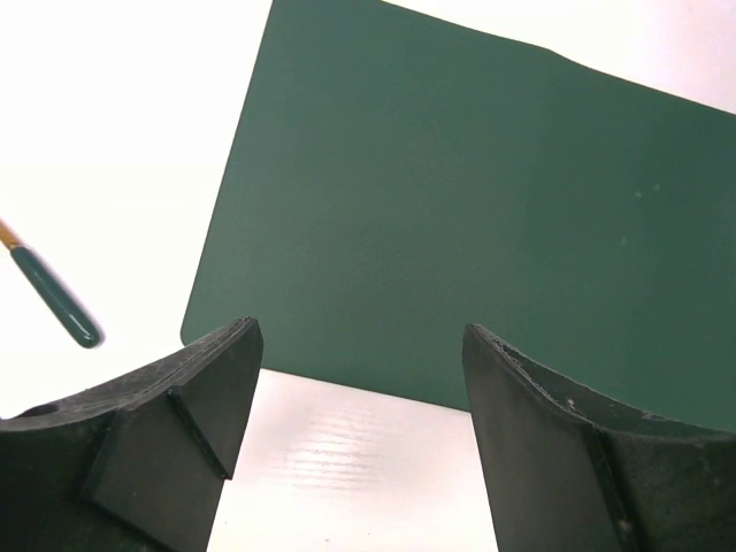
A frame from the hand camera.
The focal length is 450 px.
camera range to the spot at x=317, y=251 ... 329 millimetres.
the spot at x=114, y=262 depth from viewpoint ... 308 millimetres.
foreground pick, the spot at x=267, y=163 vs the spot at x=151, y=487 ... The spot at x=151, y=487.
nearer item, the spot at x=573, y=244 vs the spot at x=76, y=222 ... The spot at x=76, y=222.
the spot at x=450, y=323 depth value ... 337 millimetres.
